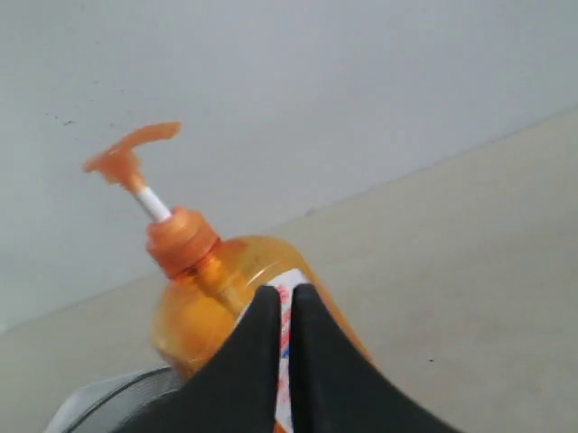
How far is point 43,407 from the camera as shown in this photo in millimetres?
650

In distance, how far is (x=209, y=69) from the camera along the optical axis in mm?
634

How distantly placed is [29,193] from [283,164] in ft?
1.512

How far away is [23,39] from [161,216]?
0.576 m

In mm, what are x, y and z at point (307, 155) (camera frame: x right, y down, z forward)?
(30, -65, 684)

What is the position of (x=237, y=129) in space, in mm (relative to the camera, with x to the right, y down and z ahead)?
(-77, -104, 676)

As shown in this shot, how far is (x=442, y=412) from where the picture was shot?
333 mm

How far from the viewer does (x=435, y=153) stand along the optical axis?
0.658 m

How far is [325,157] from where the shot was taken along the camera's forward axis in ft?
2.237

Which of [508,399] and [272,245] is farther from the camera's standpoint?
[508,399]

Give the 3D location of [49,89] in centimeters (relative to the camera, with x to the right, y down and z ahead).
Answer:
(-36.4, -16.5, 68.5)

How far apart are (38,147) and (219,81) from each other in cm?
33.9

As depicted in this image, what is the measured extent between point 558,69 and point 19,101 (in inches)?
30.57

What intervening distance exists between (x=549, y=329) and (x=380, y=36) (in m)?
0.399

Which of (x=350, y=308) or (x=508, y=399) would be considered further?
(x=350, y=308)

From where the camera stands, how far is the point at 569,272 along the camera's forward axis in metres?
0.381

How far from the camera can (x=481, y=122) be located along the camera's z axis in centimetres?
62.4

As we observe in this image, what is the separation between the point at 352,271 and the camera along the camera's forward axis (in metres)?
0.548

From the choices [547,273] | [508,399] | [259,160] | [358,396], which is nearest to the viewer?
[358,396]

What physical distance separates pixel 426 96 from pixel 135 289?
0.618 metres

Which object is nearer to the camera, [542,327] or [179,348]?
[179,348]

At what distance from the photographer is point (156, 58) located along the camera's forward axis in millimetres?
638

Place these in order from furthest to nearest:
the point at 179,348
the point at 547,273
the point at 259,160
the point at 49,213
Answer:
1. the point at 49,213
2. the point at 259,160
3. the point at 547,273
4. the point at 179,348
